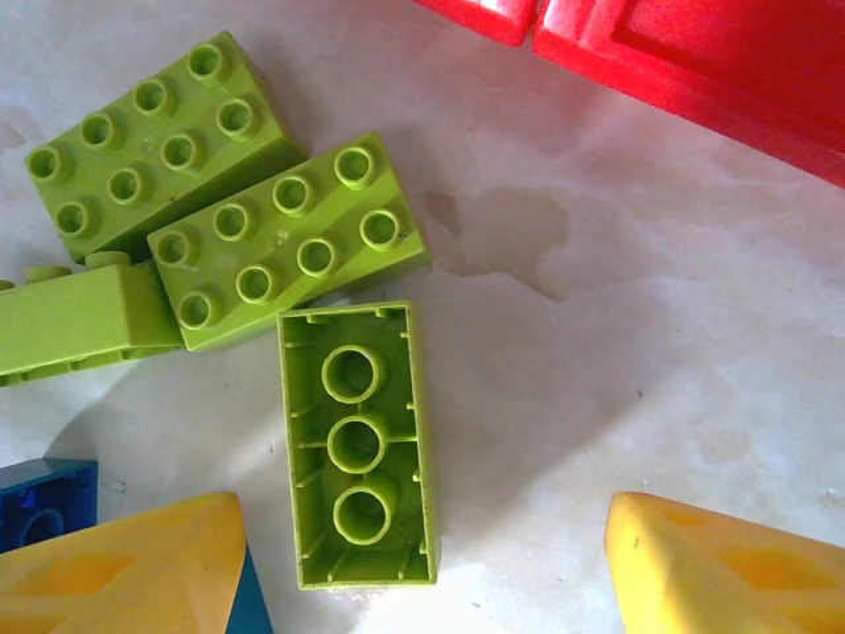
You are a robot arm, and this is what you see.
[request] To slide the lime green lego seen at (x=194, y=135) toward the green brick seen at (x=326, y=225), which way do I push it, right or left, from the camera's view?
[reply] right
[request] Going to the green brick seen at (x=326, y=225) after the lime green lego seen at (x=194, y=135), would the gripper head right or left?
[reply] right
